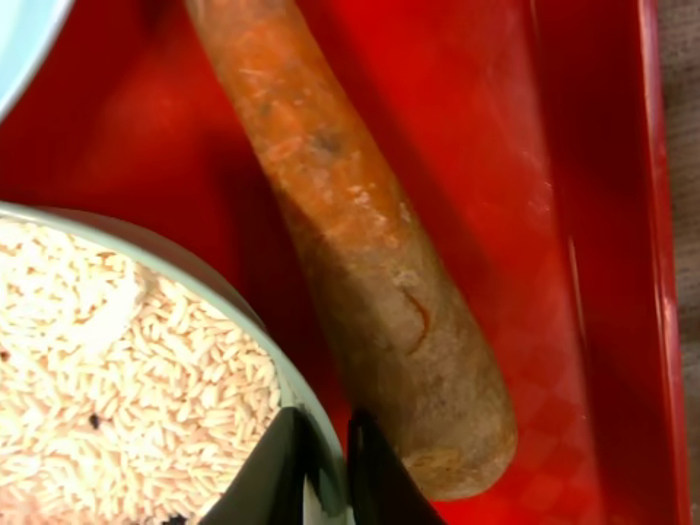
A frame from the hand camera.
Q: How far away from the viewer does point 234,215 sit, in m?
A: 0.104 m
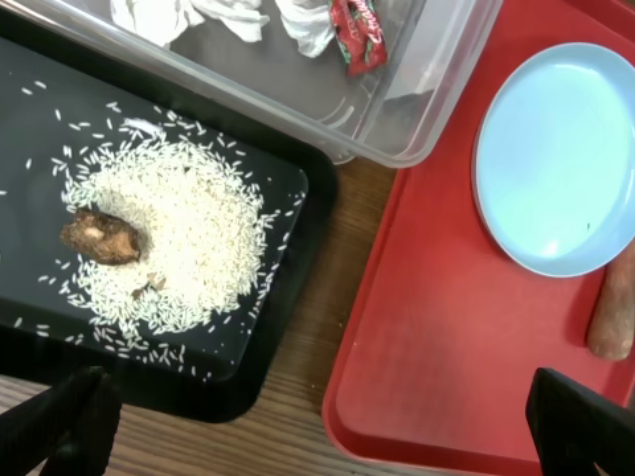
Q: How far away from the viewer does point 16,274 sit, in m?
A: 0.266 m
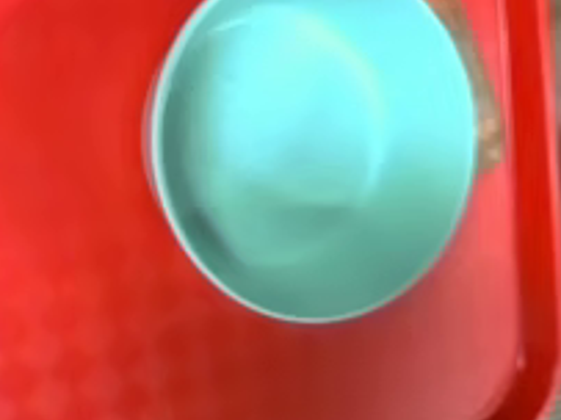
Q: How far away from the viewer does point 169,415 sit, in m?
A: 0.332 m
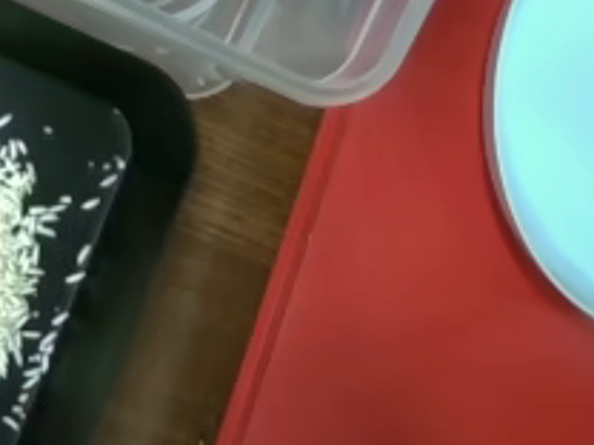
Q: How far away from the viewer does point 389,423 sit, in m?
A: 0.353 m
